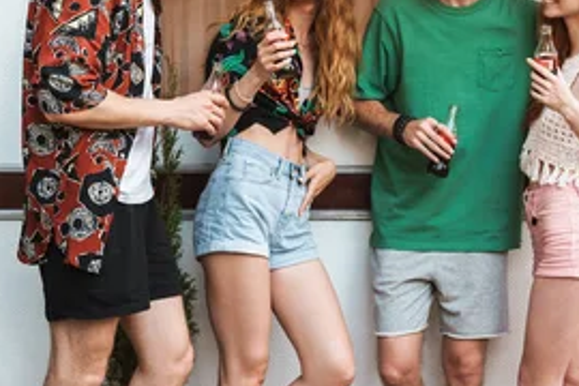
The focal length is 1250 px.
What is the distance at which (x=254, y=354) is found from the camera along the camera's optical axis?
3962 millimetres

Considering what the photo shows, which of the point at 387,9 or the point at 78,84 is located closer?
the point at 78,84

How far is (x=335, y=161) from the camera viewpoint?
4.34 m

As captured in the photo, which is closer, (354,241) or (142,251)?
(142,251)

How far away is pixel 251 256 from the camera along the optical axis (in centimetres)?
391

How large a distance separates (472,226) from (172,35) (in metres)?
1.22

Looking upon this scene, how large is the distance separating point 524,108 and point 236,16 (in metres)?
1.00

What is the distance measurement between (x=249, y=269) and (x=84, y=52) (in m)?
0.94

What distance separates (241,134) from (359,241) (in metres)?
0.65

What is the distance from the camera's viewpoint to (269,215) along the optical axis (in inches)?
155

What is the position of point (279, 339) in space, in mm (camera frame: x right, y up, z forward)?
(-34, -524, 4447)

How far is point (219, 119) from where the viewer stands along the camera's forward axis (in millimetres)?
3569

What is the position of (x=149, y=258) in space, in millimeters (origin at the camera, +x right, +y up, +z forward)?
(-420, -196, 3757)

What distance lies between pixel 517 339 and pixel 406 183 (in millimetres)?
759

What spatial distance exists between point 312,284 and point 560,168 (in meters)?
0.88

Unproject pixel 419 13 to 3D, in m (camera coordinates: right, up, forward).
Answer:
(0.43, 0.59, 4.09)

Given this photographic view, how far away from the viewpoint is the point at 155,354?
375cm

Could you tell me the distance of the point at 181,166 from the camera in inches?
172

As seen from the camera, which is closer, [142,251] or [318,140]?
[142,251]

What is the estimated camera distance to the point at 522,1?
4127 millimetres

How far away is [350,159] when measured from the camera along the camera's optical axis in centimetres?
434
